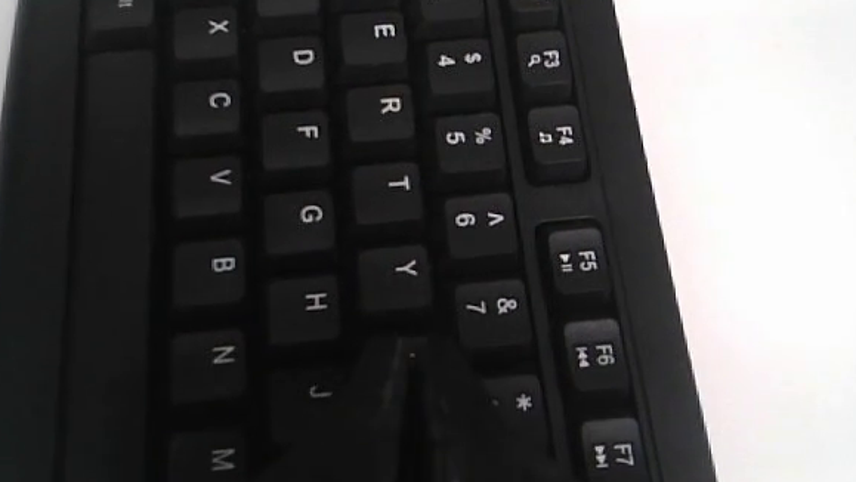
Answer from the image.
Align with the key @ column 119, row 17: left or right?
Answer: left
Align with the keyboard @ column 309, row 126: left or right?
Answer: left
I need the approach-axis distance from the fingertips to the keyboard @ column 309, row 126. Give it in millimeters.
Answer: 58mm
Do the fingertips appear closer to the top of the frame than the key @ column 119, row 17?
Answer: no
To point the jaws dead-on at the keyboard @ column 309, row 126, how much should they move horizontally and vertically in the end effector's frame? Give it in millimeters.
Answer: left 21mm, then up 37mm
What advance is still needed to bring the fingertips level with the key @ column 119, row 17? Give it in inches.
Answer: 3.0in
